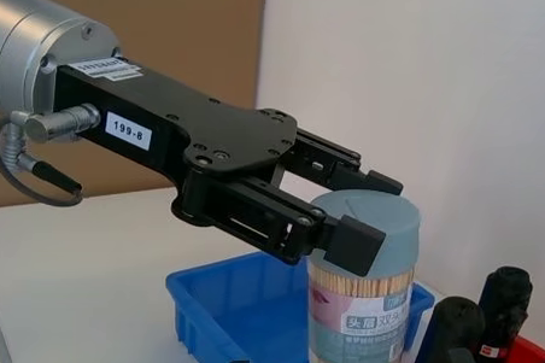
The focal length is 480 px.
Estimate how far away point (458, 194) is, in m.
0.62
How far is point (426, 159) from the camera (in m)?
0.65
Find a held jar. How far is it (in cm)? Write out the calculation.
Location: (362, 294)
Opposite edges: (309, 285), (410, 293)
Apparent size = √((410 − 309)² + (293 − 285)²) = 101 px
True size ≈ 4.3 cm
Depth = focal length × true size / apparent size = 480 × 4.3 / 101 = 20.4 cm
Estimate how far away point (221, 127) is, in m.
0.20
